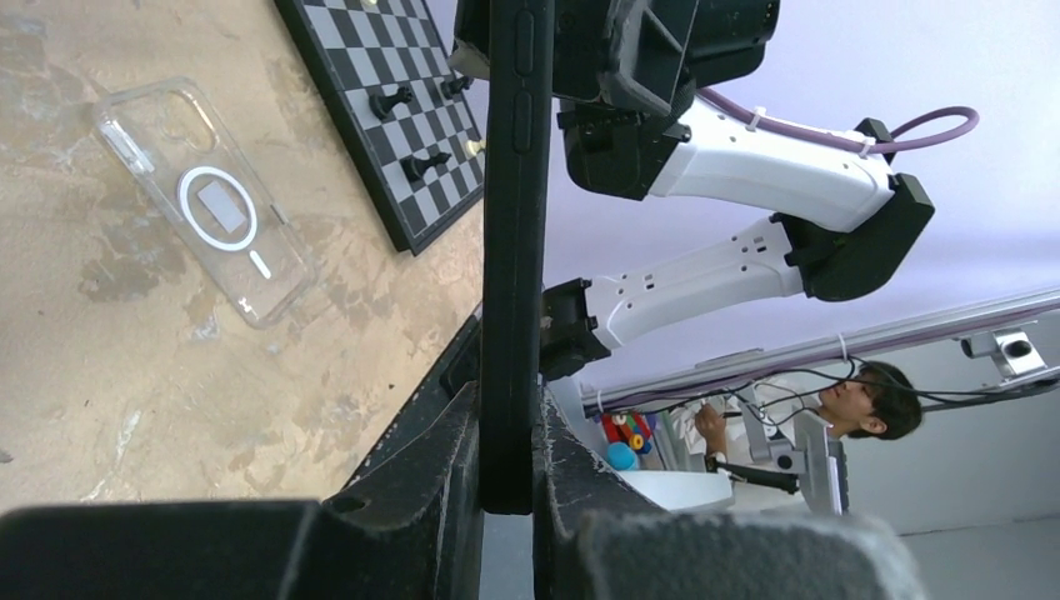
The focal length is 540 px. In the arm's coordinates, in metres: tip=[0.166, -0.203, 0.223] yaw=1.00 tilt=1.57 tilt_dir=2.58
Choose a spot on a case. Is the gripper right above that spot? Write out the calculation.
Case: at (160, 125)
Going straight down, the gripper lands at: (40, 519)
Error right in the picture ≈ -0.061 m, after correcting for the viewing angle (in raw pixels, the point is right of the landing spot)
Error up in the picture ≈ 0.207 m
Picture right, in the arm's axes = (cos(yaw), sin(yaw)) = (cos(1.00), sin(1.00)) = (0.540, 0.841)
Picture up, in the arm's axes = (-sin(yaw), cos(yaw)) = (-0.841, 0.540)
Move = error right × picture right + error up × picture up = -0.061 × (0.540, 0.841) + 0.207 × (-0.841, 0.540) = (-0.207, 0.060) m
New position = tip + move = (0.166, -0.203) + (-0.207, 0.060) = (-0.041, -0.143) m
Distance to move = √((-0.207)² + 0.060²) = 0.216 m
Lined up (within 0.02 m)? 0.216 ≥ 0.02, so no
